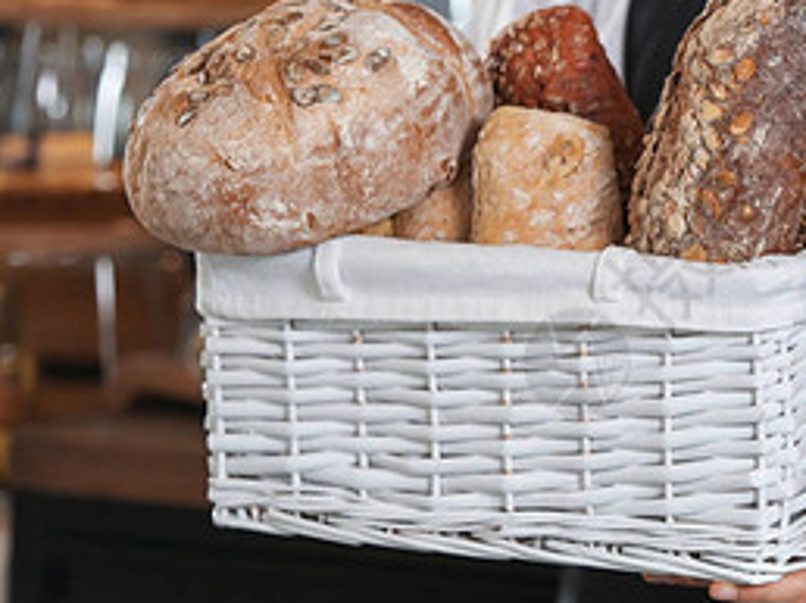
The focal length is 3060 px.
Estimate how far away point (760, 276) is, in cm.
152.1
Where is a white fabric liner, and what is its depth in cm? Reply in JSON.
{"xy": [579, 282], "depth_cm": 154.6}
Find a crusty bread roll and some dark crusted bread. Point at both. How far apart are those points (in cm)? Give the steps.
Crusty bread roll: pixel (304, 126), depth: about 160.1 cm
Dark crusted bread: pixel (735, 126), depth: about 159.8 cm
Offset in the image plane: about 22.5 cm
Depth offset = 160.1 - 159.8 = 0.3 cm
Straight-line distance = sqrt(offset in the image plane^2 + depth offset^2) = sqrt(22.5^2 + 0.3^2) = 22.5 cm
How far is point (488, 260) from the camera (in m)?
1.556
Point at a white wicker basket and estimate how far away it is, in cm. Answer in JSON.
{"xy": [579, 395], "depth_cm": 158.4}
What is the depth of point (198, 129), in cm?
160.0
